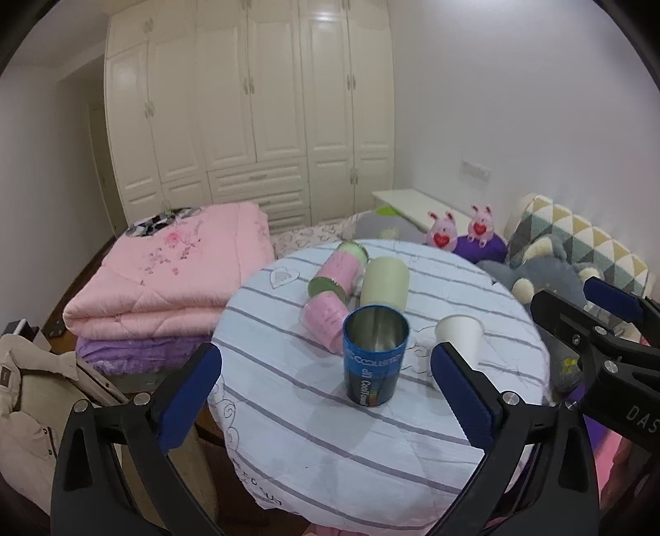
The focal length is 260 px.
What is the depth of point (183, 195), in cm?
171.6
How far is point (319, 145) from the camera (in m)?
1.860
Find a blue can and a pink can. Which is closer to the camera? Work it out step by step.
Blue can: pixel (376, 332), depth ≈ 26.9 cm
Pink can: pixel (324, 315), depth ≈ 33.6 cm
Compare the depths: 26.9 < 33.6
Closer: blue can
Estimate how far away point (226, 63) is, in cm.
129.7
